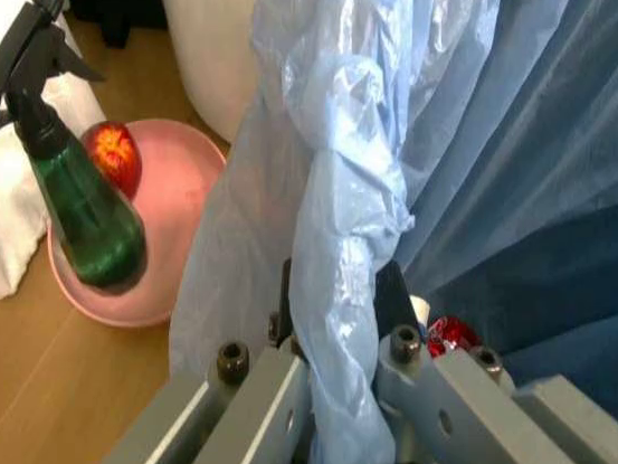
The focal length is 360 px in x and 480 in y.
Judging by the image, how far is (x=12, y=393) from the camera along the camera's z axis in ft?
1.216

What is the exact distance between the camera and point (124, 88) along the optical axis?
536 millimetres

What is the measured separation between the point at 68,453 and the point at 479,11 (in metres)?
0.442

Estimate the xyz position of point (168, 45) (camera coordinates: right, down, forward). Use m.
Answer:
(-0.221, -0.220, 0.574)

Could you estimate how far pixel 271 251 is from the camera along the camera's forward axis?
0.143 metres

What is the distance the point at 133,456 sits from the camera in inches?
2.65

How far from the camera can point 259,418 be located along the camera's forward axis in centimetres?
7.3

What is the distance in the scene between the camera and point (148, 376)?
39.0 cm

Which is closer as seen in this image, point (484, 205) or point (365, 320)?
point (365, 320)

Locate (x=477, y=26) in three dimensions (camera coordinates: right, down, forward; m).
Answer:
(0.068, -0.062, 0.148)

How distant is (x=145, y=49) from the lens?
1.857 ft

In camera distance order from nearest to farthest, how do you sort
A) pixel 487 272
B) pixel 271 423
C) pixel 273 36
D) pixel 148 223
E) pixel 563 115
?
pixel 271 423, pixel 273 36, pixel 563 115, pixel 487 272, pixel 148 223

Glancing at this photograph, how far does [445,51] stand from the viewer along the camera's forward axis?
0.455 ft

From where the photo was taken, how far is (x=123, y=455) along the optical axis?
0.067 metres

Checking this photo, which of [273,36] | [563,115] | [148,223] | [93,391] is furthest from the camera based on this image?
[148,223]

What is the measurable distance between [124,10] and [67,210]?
349 mm

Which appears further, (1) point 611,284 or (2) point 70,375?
(2) point 70,375

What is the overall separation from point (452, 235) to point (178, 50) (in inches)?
15.37

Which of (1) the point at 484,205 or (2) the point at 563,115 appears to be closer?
(2) the point at 563,115

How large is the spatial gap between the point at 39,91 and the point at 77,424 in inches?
9.97

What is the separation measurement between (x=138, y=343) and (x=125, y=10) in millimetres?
401

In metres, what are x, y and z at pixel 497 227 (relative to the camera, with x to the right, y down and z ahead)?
(0.122, -0.002, 0.234)

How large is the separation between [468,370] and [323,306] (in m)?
0.034
